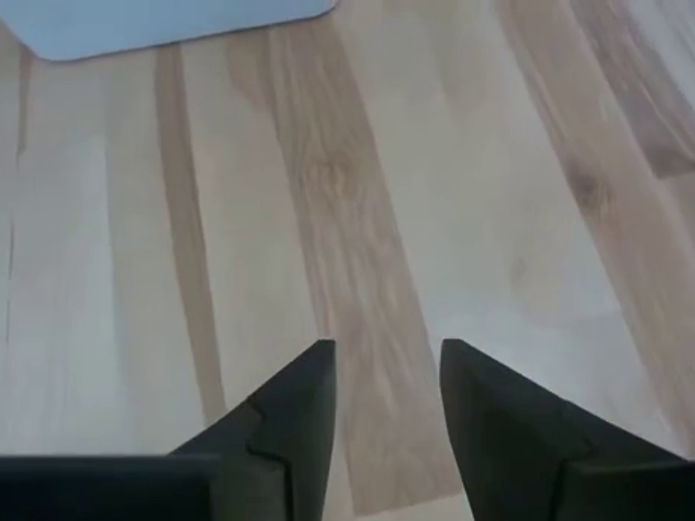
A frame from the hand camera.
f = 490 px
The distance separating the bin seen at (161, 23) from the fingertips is 23.1 cm.
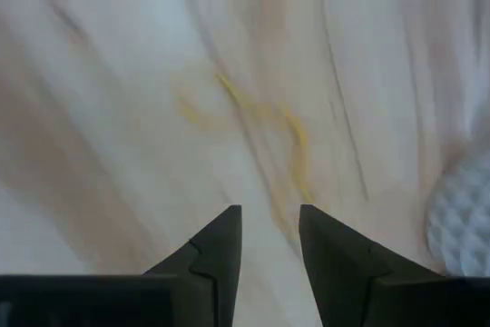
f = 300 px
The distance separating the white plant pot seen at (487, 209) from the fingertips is 20.8 cm.
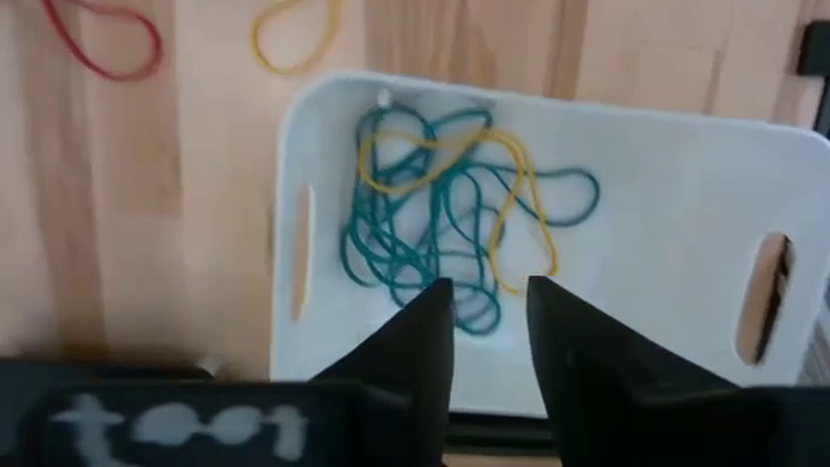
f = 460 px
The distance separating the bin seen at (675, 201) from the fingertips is 16.9 cm.
